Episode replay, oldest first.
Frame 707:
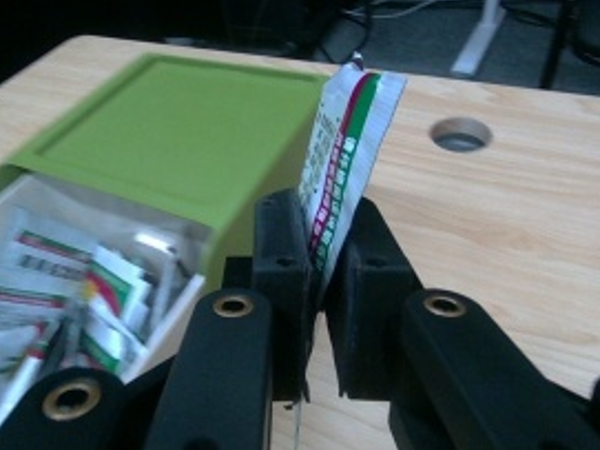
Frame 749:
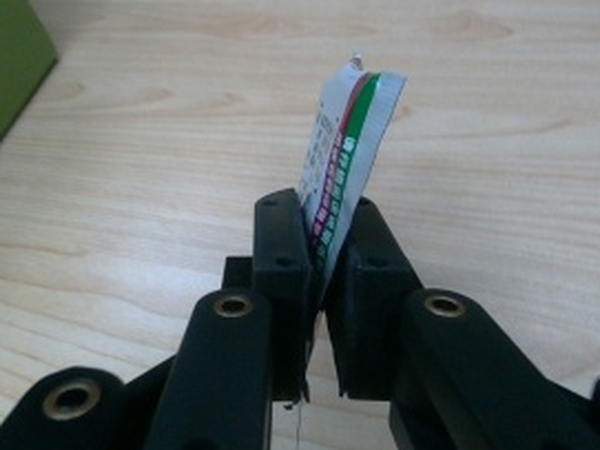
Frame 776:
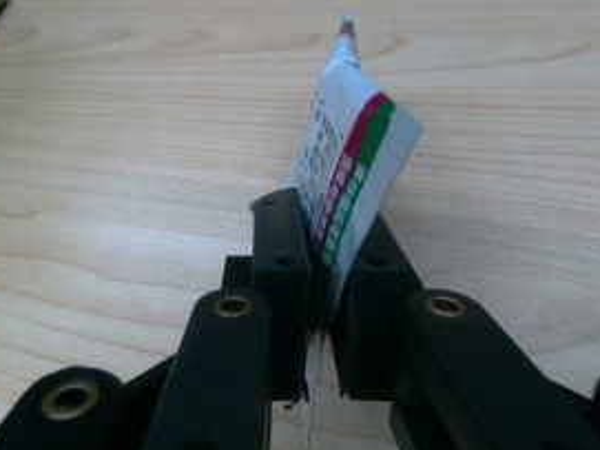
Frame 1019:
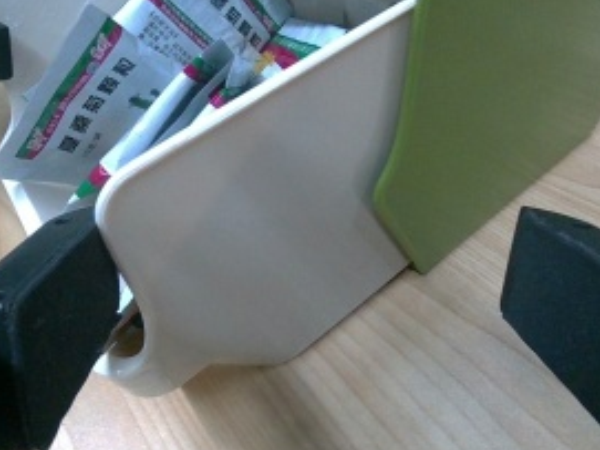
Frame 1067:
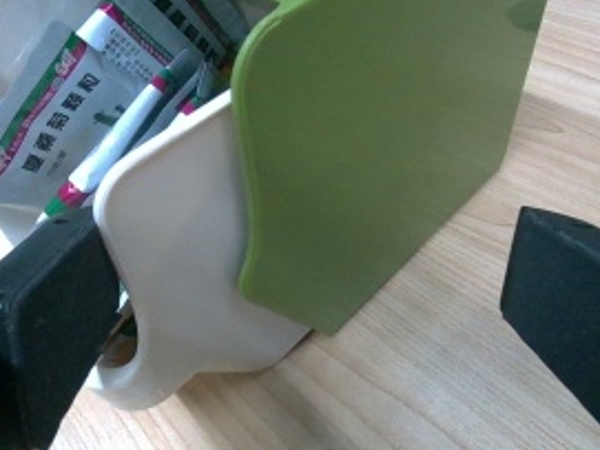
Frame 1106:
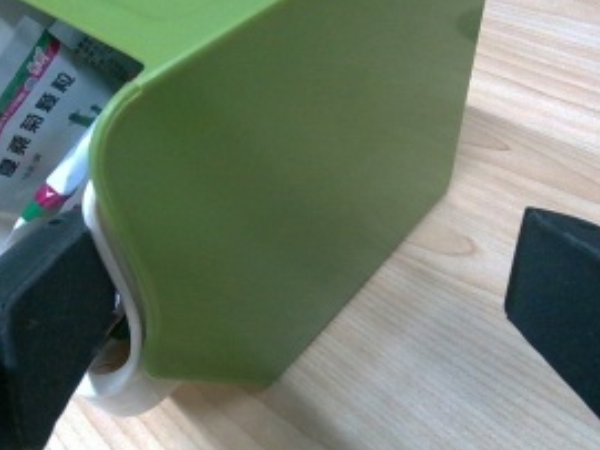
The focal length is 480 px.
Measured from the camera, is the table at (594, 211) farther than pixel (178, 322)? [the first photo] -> yes
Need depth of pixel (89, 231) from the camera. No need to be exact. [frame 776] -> That's 16 centimeters.
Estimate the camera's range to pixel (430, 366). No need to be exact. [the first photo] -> 7 centimeters or so.
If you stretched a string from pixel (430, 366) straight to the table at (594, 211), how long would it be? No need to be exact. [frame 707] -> Looks like 34 centimeters.
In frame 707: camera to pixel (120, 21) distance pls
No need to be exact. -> Somewhere near 139 centimeters.
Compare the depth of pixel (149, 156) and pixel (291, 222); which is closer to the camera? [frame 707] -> Pixel (291, 222) is nearer.
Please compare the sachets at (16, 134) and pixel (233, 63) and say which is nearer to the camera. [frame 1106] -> Pretty sure it's pixel (233, 63).
